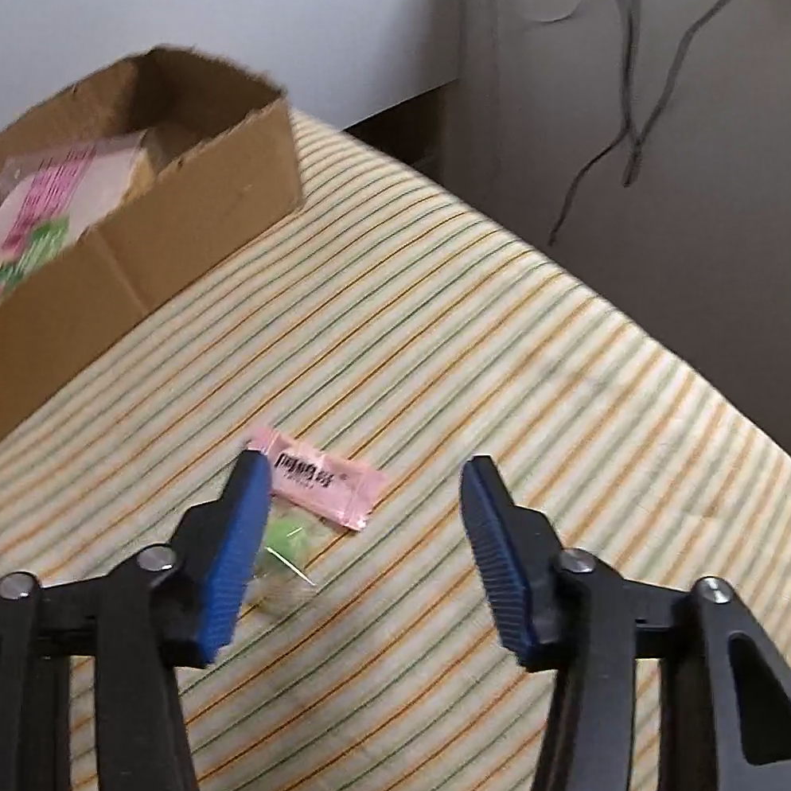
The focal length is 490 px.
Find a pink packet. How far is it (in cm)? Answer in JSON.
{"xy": [329, 477], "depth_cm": 15.9}
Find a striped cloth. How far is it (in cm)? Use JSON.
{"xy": [596, 397], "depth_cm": 16.8}
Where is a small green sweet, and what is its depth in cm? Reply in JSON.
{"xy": [290, 544], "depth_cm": 14.3}
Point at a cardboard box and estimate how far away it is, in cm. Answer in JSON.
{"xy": [103, 286], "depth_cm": 17.5}
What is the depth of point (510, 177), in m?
0.584
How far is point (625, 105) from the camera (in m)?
0.392
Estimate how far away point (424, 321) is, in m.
0.193
